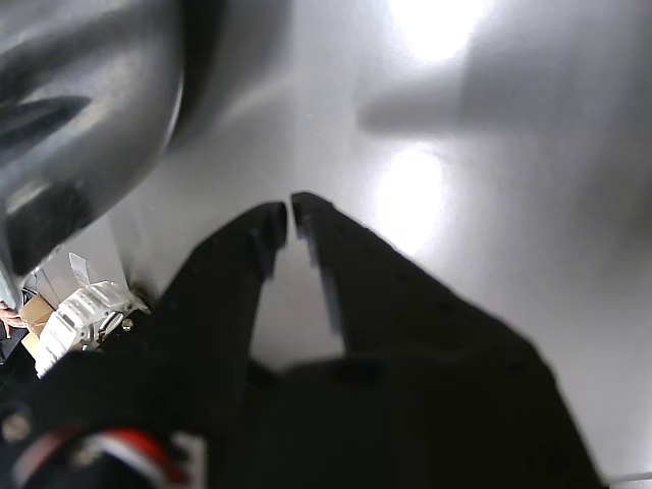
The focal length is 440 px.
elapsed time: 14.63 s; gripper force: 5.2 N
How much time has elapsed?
The elapsed time is 14.63 s.
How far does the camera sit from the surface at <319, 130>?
14.7 centimeters.
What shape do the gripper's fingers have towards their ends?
Tapered, narrowing to tips
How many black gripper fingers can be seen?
Two
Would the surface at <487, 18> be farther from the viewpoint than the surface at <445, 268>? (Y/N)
N.
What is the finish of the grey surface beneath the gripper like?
Smooth and shiny, with bright reflections
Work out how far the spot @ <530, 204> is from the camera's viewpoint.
12.1 centimeters.
